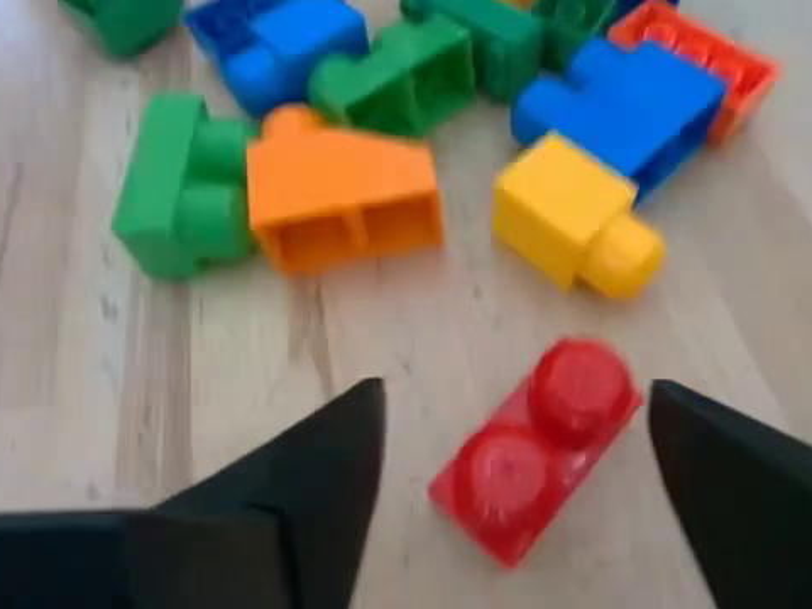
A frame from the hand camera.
The side offset from the fingertips to the green brick @ <180, 225> works out to 10.6 cm left.
To grasp the yellow brick @ <567, 222>, the jaws have to slide right.
The depth at the yellow brick @ <567, 222> is 17.3 cm.
Straight-line range from the fingertips to the long blue plastic brick @ <266, 39>: 18.6 cm.
In the plane at right angles to the fingers, the tool must move to align with the orange brick @ <345, 197> by 5.0 cm left and 2.7 cm up.
The depth at the green brick @ <180, 225> is 18.1 cm.
The camera sees the orange brick @ <345, 197> at a depth of 17.7 cm.
